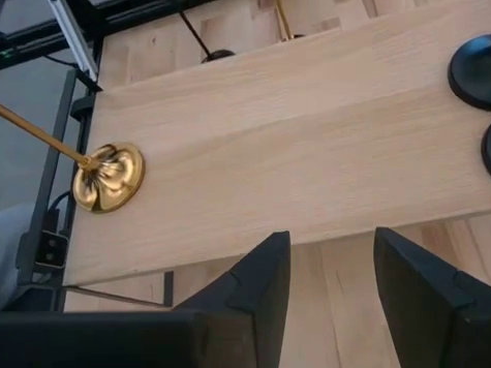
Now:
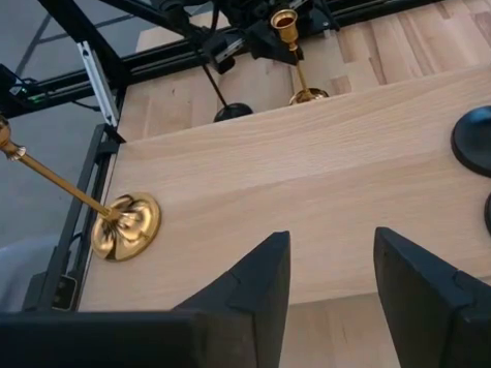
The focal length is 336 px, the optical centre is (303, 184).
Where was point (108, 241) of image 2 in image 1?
[91, 192]
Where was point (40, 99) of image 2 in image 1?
[11, 54]
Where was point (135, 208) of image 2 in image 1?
[118, 158]
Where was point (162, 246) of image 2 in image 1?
[148, 196]
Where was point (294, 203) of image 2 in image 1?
[283, 145]
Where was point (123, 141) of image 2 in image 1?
[100, 89]
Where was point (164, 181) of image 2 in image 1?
[146, 129]
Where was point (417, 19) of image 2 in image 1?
out of view
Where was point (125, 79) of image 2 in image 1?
[101, 28]
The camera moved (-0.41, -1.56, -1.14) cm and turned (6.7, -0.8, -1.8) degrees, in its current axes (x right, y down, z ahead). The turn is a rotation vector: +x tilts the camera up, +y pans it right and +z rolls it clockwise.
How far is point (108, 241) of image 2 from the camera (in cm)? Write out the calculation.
Match in image 1: (91, 192)
Lens distortion: small
With the camera's turn undone = (91, 192) rotated by (-6.7, 0.8, 1.8) degrees = (95, 225)
Parallax in y = 225 - 241 = -16 px
Pixels from centre = 225 - 184 = 41 px
Depth = (focal length * move down - pixels from centre * move ahead) / parallax = (336 * (-1.56) - 41 * (-1.14)) / (-16) = (-524.16 - (-46.74)) / (-16) = -477.42 / (-16) = 29.8 cm
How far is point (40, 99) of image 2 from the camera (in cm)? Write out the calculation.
Match in image 1: (11, 54)
Lens distortion: small
With the camera's turn undone = (11, 54) rotated by (-6.7, 0.8, 1.8) degrees = (33, 90)
Parallax in y = 90 - 99 = -9 px, too small to triangulate
Estimated depth ~ 69.5 cm
